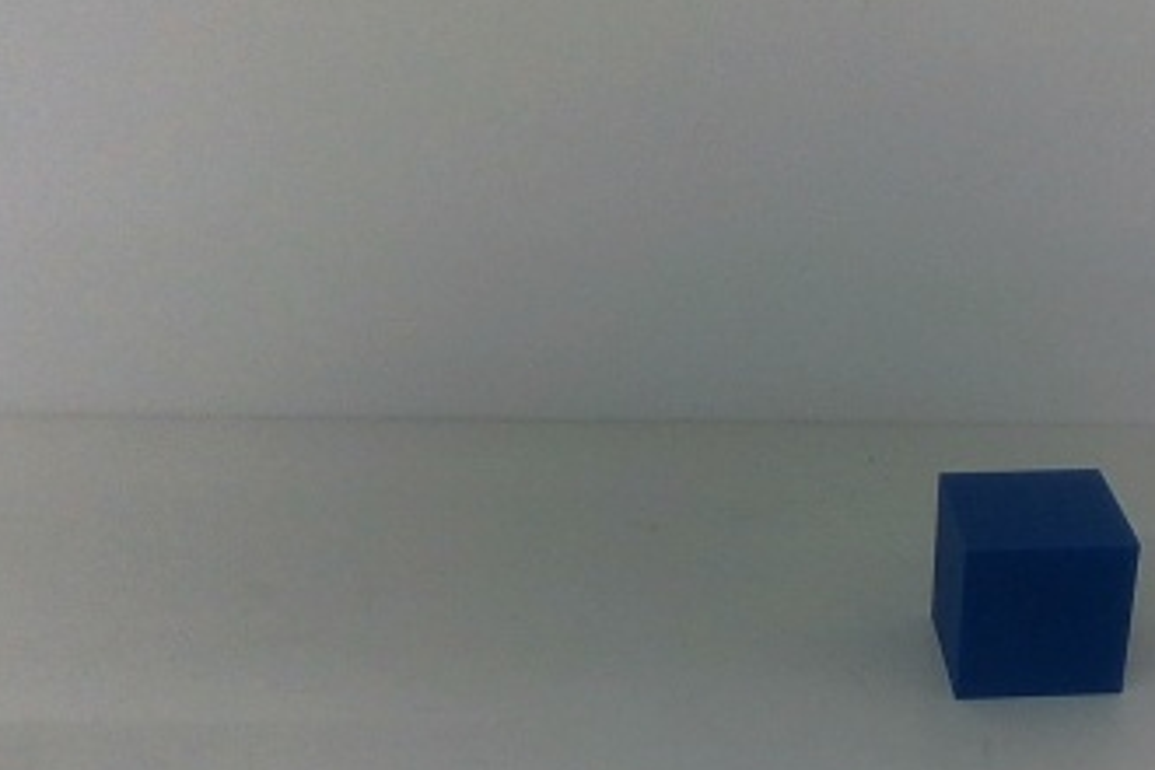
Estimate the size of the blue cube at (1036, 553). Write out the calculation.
Real size: about 6.7 cm
Opposite edges: (1036, 474), (1036, 694)
Size in the image = 694 - 474 = 220 px
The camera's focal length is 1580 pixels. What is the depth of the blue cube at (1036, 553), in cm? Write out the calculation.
Depth = focal length * real size / size in the image = 1580 * 6.7 / 220 = 48.1 cm
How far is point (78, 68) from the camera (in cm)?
58.5
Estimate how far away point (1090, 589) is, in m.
0.455
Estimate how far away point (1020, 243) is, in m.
0.624
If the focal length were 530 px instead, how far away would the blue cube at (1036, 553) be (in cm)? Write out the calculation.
Depth = focal length * real size / size in the image = 530 * 6.7 / 220 = 16.1 cm
